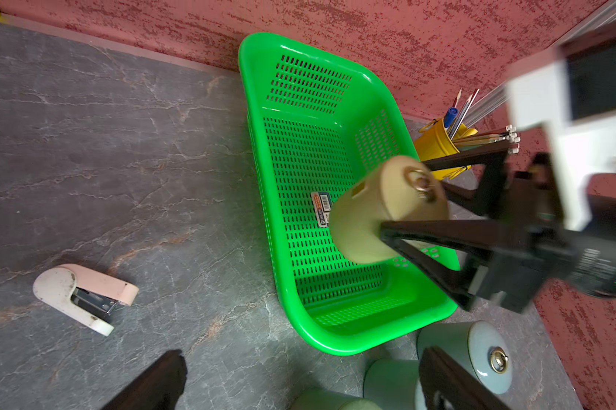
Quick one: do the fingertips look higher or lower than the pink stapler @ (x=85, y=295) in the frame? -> lower
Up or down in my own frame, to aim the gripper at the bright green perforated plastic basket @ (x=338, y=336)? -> down
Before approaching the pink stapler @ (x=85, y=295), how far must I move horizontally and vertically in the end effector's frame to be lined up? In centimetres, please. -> left 18.5 / down 6.2
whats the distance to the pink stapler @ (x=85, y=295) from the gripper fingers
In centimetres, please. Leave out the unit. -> 21.9
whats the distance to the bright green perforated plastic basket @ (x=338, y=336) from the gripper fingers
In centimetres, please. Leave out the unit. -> 14.0
